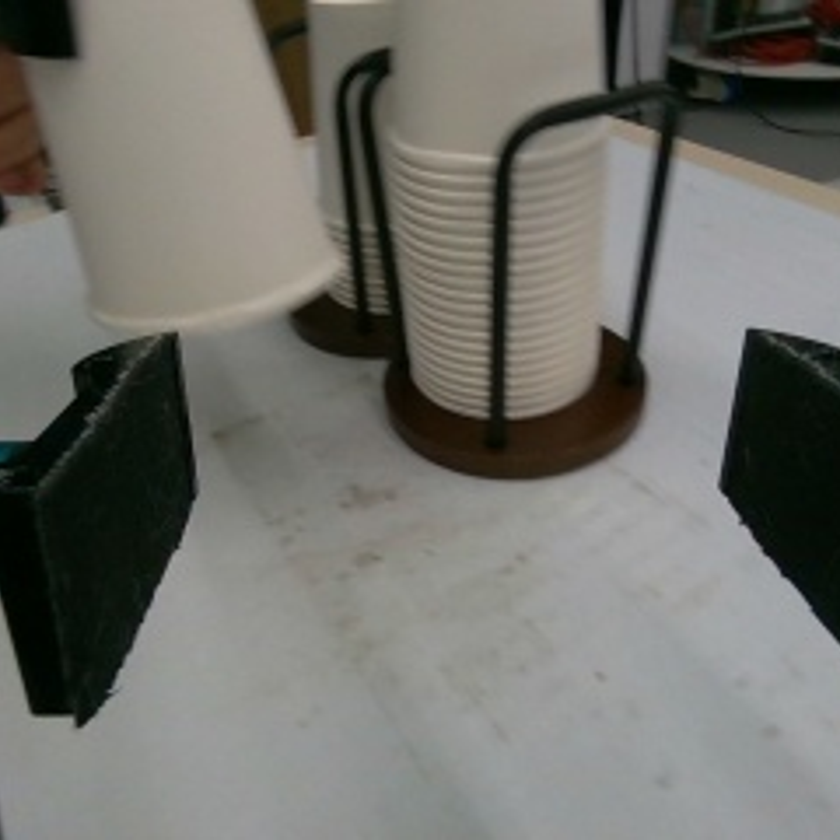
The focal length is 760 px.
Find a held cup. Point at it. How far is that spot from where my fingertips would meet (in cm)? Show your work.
Where the fingertips would meet: pixel (458, 463), depth: about 11.2 cm
Held cup: pixel (169, 159), depth: about 18.3 cm
Forward = object depth - fingertip depth = 18.3 - 11.2 = 7.1 cm
Right of the fingertips: about -6.4 cm
Down from the fingertips: about -6.9 cm
Total distance = sqrt(forward^2 + right^2 + down^2) = sqrt(7.1^2 + (-6.4)^2 + (-6.9)^2) = 11.8 cm
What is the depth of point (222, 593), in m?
0.25
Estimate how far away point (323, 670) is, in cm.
22.3
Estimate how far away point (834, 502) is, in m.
0.09
